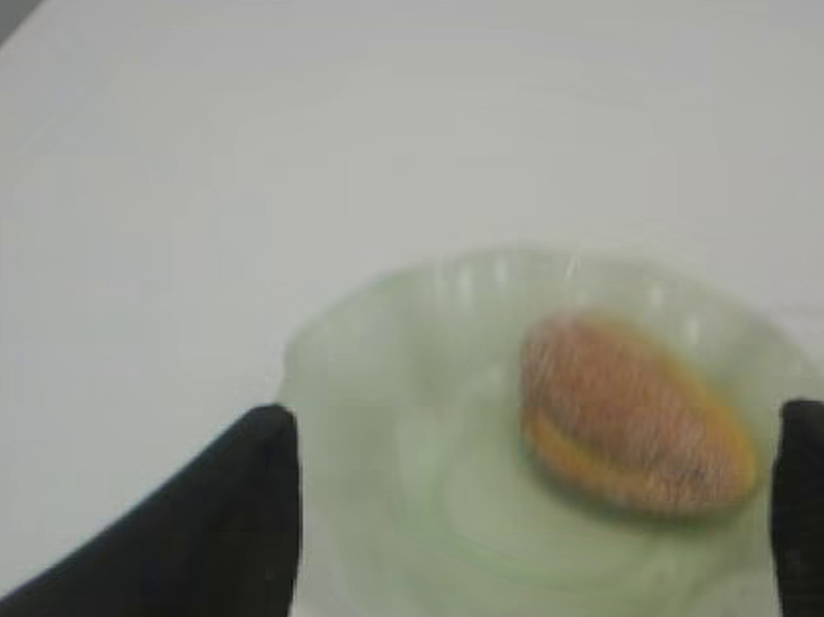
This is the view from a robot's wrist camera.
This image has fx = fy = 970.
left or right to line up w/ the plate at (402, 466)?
left
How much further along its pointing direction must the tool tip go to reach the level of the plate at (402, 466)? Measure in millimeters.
227
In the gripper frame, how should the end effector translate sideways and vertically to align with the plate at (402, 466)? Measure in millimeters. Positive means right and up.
(-51, -161)
